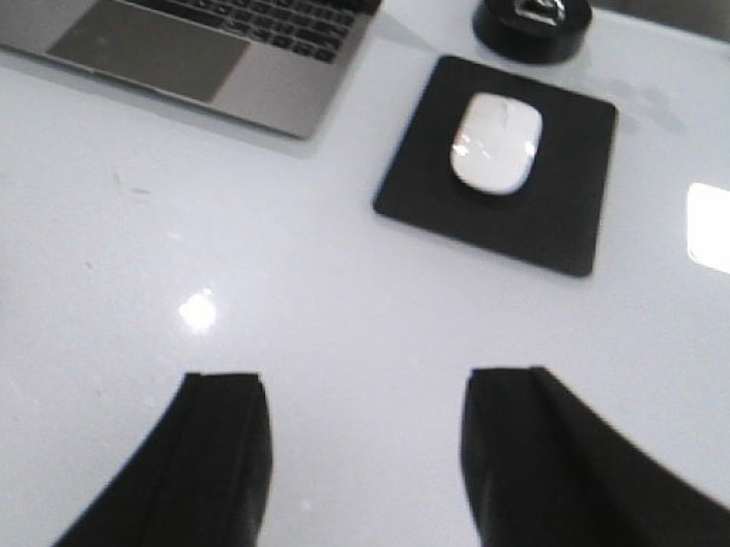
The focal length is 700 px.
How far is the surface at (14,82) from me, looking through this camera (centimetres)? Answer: ~52.1 centimetres
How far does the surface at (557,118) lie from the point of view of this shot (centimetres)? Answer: ~58.8 centimetres
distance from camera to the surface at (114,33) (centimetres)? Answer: ~55.6 centimetres
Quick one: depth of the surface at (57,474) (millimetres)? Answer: ~368 millimetres
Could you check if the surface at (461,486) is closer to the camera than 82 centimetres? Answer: yep
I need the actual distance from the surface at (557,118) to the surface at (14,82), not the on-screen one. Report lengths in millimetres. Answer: ~433 millimetres
